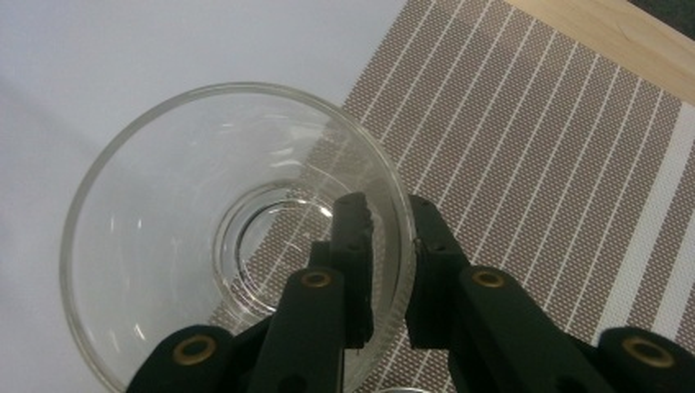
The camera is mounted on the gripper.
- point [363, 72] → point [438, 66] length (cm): 3.9
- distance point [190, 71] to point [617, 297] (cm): 22.8
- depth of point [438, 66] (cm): 18.0
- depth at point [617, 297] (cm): 16.3
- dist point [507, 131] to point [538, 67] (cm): 4.1
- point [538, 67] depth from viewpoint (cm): 18.4
